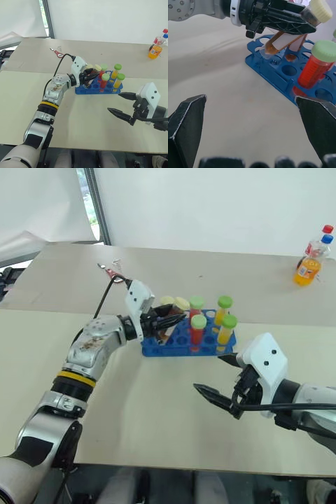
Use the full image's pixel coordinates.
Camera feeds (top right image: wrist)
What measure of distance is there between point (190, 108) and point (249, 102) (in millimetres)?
190

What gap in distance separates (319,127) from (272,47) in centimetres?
18.8

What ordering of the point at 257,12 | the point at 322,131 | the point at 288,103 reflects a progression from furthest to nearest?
the point at 288,103 > the point at 257,12 > the point at 322,131

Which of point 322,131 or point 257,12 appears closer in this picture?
point 322,131

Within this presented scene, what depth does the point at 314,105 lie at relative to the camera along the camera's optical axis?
0.08 metres

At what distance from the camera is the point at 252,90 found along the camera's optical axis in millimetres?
275

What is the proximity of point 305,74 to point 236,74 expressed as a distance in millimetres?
137

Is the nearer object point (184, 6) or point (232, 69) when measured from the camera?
point (184, 6)

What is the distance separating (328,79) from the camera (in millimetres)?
259

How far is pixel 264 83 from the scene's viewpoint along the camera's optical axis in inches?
11.46

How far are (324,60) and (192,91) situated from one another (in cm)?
21.8

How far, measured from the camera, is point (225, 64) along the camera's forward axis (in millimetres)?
304

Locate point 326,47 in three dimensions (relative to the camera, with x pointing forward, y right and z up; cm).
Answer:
(18.5, 9.6, 4.7)

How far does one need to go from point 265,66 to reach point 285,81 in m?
0.05

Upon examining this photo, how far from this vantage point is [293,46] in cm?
28.6

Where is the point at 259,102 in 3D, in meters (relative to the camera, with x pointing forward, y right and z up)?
(0.260, 0.013, -0.034)

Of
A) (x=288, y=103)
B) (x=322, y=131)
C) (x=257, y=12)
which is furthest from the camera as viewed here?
(x=288, y=103)

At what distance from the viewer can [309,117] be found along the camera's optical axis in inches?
3.42

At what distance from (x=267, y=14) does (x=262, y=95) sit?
14.3cm

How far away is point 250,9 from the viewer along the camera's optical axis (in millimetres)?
192

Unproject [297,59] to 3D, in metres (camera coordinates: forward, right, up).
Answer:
(0.281, 0.089, 0.049)

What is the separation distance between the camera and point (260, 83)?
28.9 cm

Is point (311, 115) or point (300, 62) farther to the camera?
point (300, 62)
